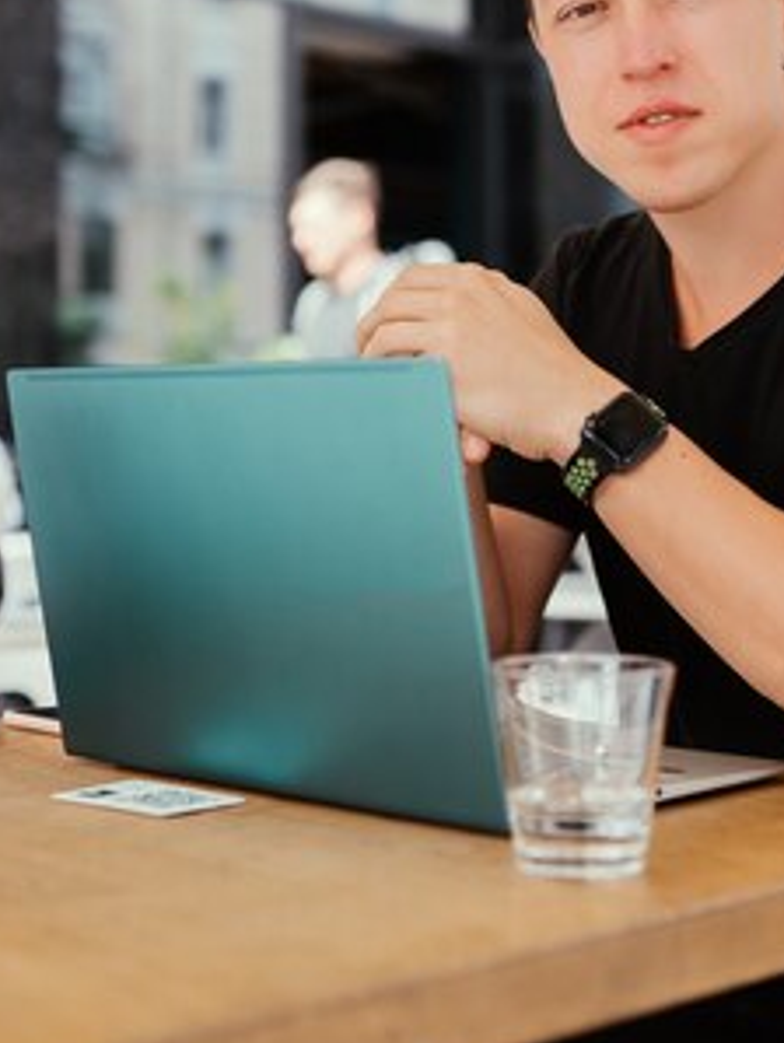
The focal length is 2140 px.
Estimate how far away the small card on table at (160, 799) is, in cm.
125.0
